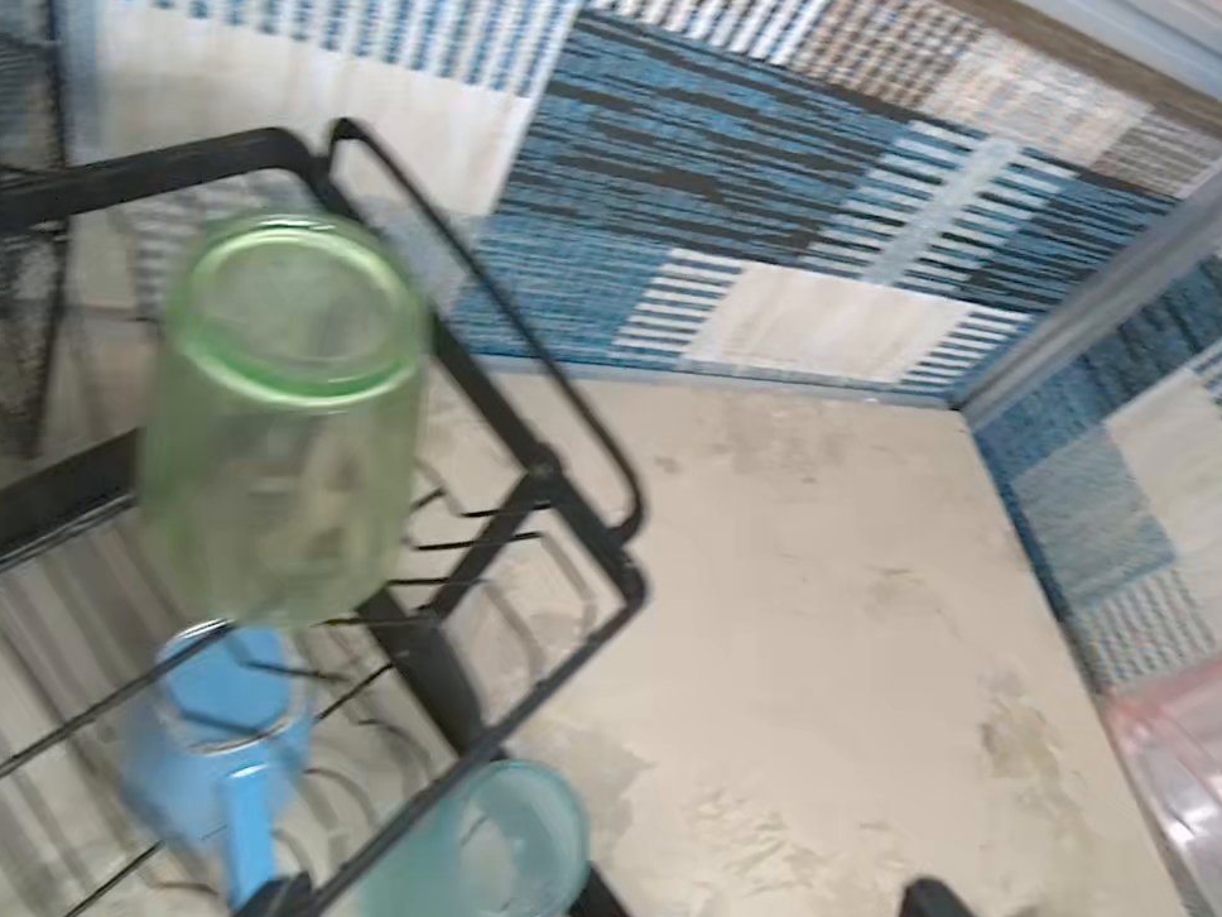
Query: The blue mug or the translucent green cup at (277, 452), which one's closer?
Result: translucent green cup
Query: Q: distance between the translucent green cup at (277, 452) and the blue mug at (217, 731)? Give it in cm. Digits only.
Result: 14.1
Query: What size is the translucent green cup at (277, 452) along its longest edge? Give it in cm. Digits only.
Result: 11.4
